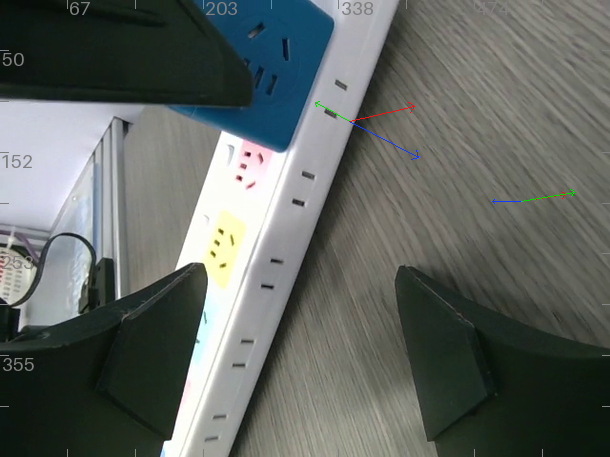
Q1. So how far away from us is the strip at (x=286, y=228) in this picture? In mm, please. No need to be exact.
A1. 167

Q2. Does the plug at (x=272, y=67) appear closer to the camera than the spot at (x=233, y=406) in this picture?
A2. yes

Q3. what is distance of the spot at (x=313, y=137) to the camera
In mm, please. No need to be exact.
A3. 159

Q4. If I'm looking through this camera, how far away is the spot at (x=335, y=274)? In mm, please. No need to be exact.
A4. 179

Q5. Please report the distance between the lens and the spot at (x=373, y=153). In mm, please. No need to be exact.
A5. 177

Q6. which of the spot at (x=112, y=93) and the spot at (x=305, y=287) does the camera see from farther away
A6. spot at (x=305, y=287)

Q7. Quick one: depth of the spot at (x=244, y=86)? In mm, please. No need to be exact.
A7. 129

